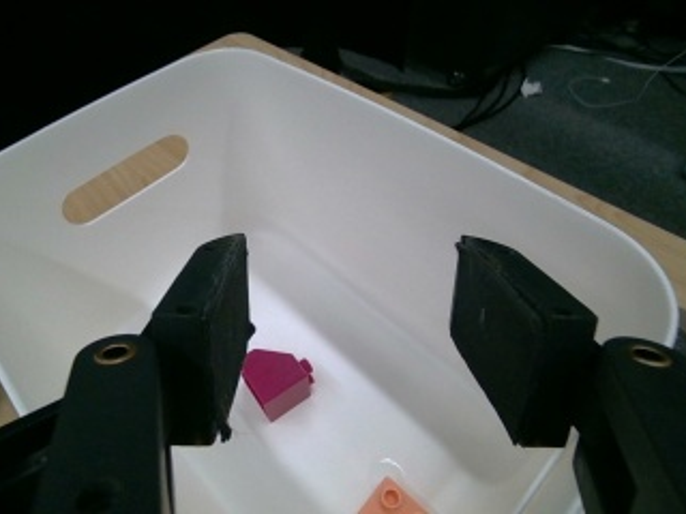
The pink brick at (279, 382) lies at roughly 257 mm from the camera.
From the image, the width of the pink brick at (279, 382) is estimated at 33 mm.
